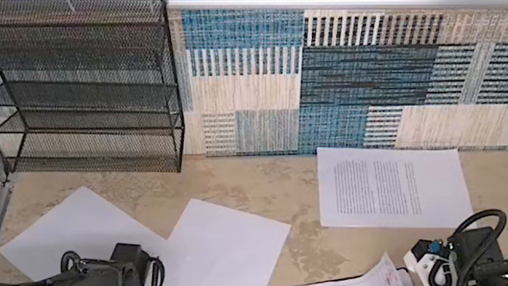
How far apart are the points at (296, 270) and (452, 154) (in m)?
0.448
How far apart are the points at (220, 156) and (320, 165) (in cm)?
21.8
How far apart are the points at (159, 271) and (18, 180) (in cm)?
50.0
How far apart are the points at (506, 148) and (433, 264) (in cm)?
52.9
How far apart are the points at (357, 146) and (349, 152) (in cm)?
2.3
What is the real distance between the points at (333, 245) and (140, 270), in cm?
38.5
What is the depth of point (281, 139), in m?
1.243
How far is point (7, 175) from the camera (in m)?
1.245
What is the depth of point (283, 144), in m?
1.251
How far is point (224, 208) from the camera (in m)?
1.153
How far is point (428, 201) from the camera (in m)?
1.158
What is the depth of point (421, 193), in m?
1.179
